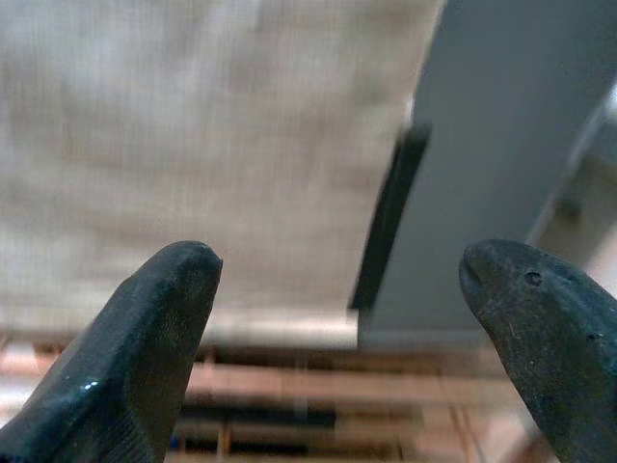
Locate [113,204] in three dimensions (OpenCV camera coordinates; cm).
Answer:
(-8.9, -1.1, 17.5)

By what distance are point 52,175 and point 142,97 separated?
0.058m

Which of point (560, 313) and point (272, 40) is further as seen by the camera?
point (272, 40)

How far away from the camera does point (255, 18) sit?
133mm

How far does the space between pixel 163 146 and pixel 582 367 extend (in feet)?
0.499

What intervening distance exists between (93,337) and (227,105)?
0.112 meters

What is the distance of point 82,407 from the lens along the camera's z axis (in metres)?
0.051

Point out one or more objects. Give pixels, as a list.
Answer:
- black handle strip (389, 217)

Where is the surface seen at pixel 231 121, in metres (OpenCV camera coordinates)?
(-0.032, -0.043, 0.156)

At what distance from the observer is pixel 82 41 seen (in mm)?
136

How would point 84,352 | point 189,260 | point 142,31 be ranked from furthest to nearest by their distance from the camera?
point 142,31 → point 189,260 → point 84,352

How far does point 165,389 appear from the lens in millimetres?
69

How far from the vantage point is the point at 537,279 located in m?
0.073

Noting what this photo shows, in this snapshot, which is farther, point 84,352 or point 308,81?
point 308,81

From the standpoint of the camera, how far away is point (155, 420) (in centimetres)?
6.6

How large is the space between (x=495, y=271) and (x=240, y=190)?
12.0 cm

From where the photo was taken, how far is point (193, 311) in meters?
0.083

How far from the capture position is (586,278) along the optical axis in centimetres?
7.4
